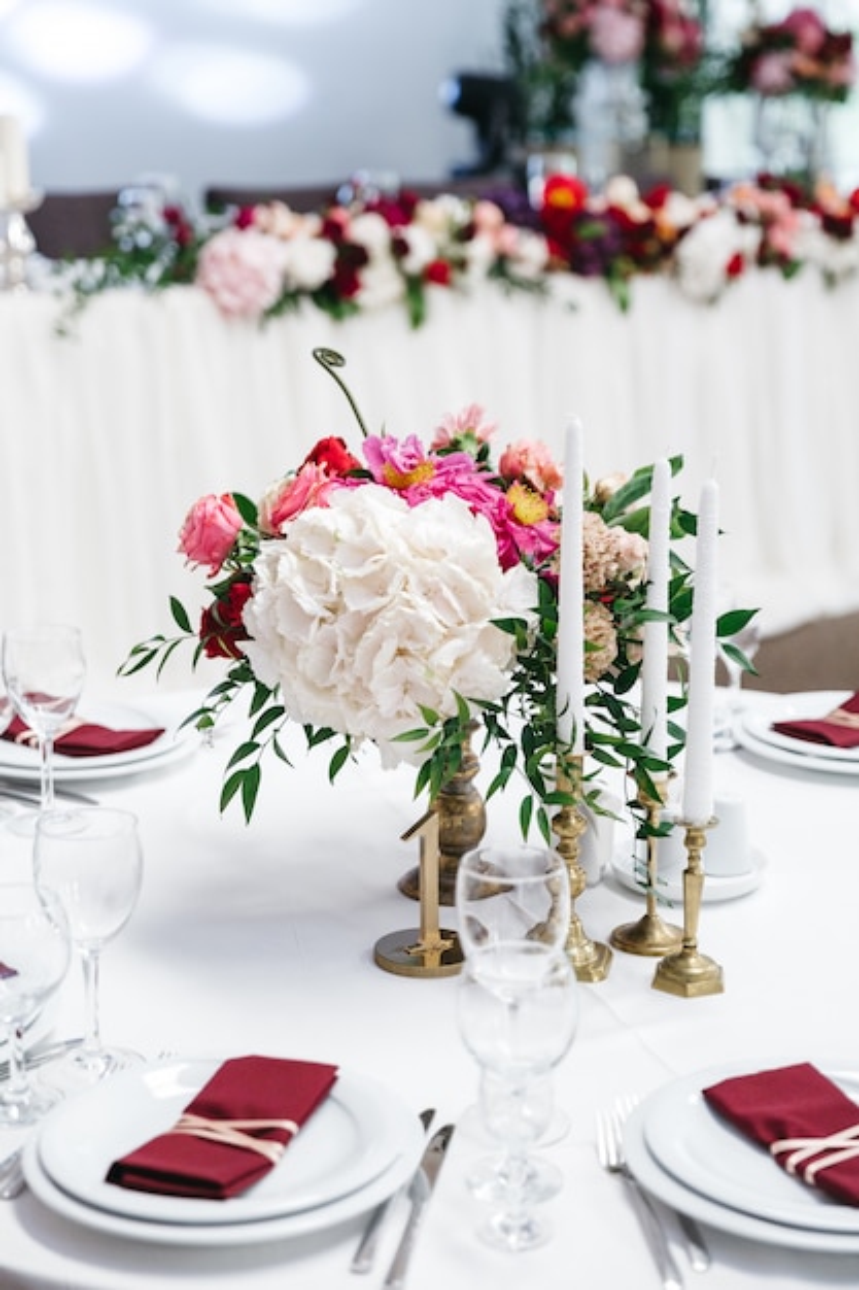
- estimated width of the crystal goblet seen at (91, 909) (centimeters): 6.6
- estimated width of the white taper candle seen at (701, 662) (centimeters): 1.8
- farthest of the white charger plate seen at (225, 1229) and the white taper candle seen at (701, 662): white taper candle
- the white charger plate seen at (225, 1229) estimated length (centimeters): 21.9
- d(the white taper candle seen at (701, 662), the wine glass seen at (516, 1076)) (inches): 16.9
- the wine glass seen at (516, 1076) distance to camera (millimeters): 1616
